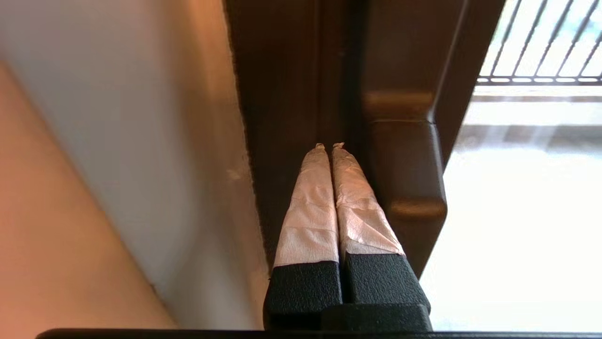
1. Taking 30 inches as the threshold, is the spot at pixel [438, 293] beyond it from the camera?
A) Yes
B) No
A
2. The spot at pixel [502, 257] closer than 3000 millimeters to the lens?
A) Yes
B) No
A
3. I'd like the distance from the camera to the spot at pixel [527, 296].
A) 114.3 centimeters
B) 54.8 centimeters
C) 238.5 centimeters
A
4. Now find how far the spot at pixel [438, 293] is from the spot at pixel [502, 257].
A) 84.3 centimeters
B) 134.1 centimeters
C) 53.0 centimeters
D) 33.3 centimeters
D
